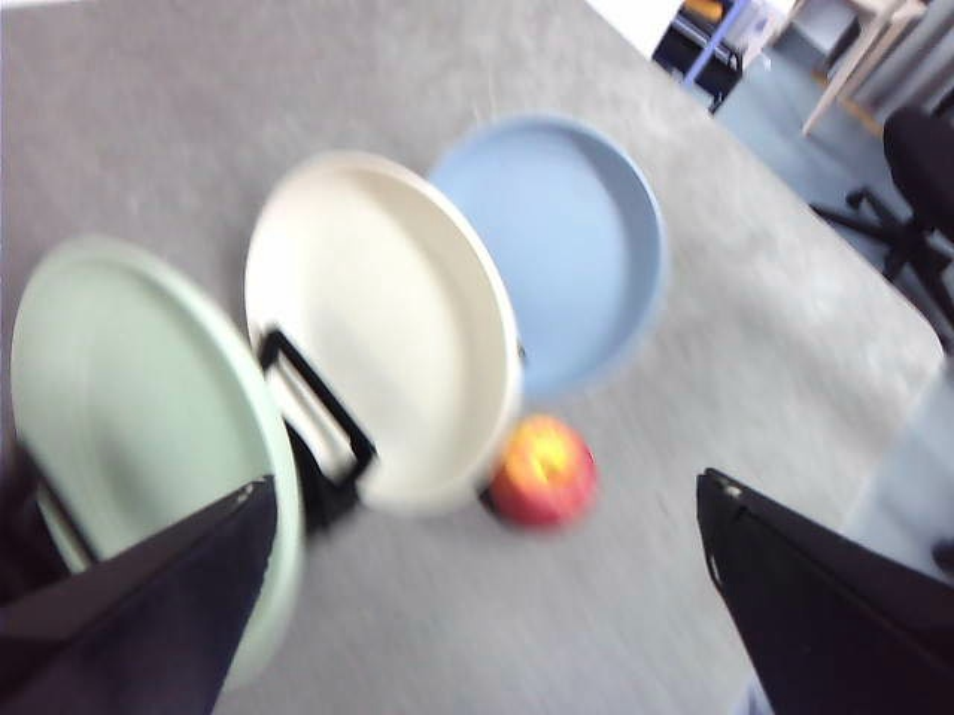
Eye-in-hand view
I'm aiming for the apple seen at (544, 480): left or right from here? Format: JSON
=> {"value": "right"}
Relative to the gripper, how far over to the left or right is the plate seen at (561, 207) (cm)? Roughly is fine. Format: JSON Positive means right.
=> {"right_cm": 5}
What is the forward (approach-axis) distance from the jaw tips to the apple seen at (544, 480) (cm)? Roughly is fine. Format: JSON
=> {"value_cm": 27}
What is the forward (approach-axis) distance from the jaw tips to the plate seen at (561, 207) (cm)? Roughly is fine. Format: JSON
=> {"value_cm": 39}
